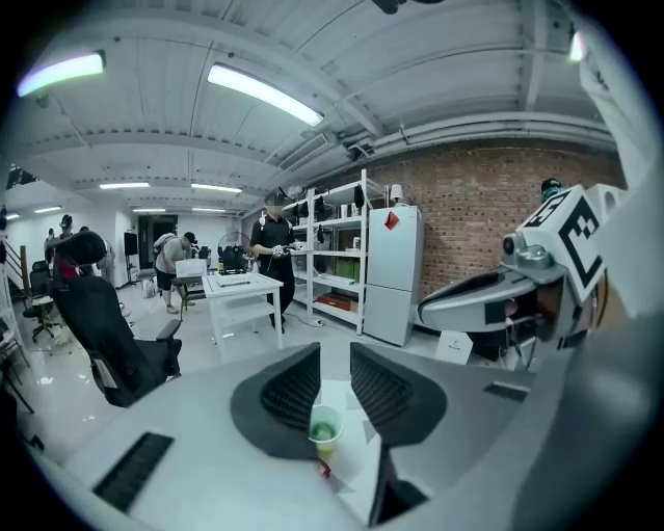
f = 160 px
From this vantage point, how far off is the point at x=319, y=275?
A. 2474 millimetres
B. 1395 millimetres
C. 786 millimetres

A

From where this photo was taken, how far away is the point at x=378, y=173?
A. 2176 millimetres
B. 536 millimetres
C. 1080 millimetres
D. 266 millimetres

A

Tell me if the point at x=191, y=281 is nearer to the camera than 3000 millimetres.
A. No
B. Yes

B

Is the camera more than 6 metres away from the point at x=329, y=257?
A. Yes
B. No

B

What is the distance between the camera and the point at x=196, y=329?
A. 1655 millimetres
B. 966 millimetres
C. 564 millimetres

A

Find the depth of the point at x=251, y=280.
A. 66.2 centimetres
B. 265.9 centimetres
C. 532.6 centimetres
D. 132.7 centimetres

D

